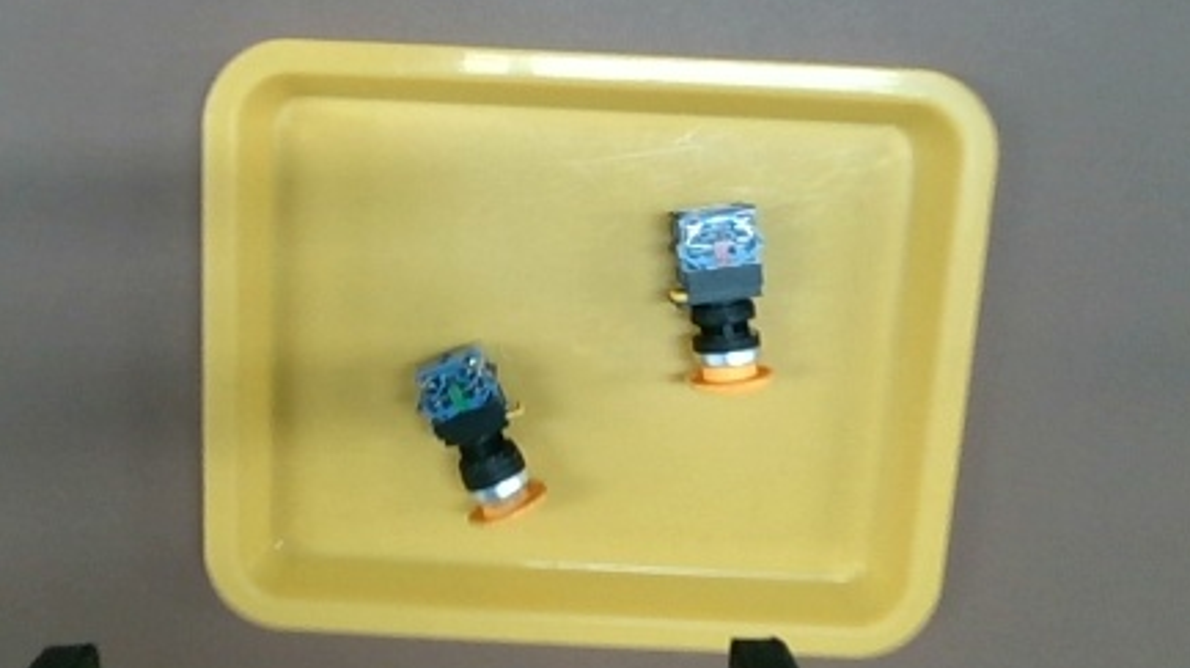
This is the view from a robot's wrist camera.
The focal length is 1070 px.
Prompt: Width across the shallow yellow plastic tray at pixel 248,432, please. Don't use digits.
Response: Thirteen inches.

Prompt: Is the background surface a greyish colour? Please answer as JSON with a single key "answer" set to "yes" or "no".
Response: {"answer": "yes"}

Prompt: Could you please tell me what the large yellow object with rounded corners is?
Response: It is a shallow yellow tray.

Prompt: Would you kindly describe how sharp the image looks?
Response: The image is somewhat soft and grainy, with fine details blurred.

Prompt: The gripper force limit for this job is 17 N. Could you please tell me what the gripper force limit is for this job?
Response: 17 N

